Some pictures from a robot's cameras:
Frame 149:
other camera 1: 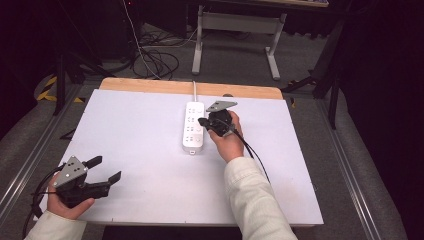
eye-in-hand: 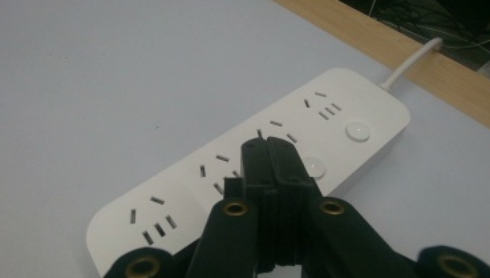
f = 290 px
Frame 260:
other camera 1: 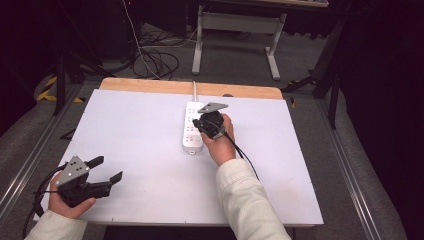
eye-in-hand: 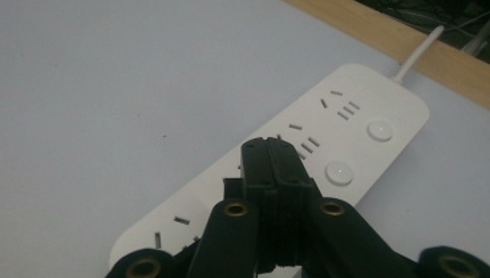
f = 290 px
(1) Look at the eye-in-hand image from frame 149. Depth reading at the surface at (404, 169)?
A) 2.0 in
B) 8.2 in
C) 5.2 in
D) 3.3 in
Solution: B)
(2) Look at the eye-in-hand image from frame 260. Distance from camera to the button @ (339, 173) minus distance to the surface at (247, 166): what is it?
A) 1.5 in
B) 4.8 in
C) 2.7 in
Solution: C)
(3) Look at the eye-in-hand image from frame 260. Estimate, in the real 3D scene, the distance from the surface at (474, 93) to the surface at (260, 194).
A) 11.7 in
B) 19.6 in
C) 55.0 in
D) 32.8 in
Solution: A)
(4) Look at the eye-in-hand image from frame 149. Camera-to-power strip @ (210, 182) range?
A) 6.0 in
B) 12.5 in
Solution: A)
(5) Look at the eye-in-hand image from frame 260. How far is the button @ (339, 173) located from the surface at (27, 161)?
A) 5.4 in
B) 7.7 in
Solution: B)
